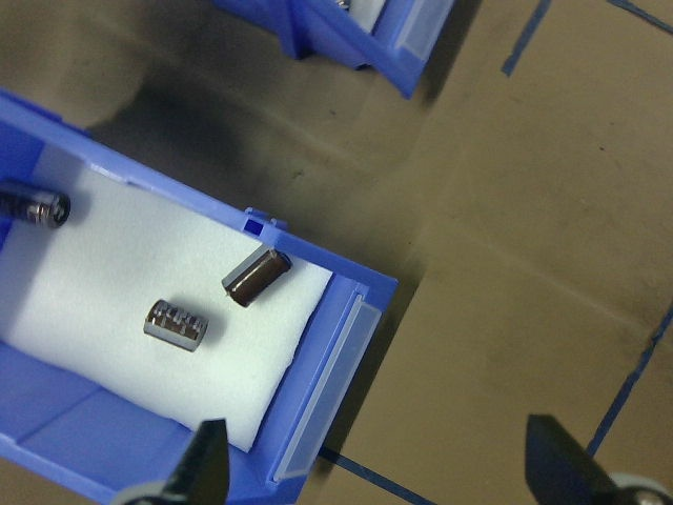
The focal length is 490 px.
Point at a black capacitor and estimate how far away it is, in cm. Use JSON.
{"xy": [38, 205], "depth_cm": 37.3}
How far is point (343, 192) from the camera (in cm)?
43.0
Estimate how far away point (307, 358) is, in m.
0.393
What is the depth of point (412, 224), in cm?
43.1
